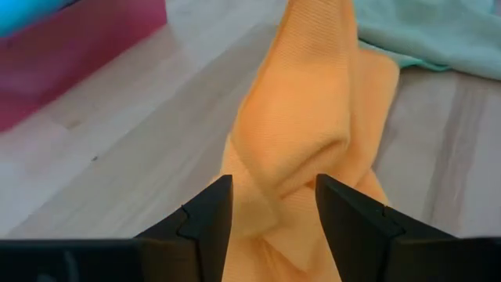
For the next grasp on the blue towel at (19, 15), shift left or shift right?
left
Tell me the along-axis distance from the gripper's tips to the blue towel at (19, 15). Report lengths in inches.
5.1
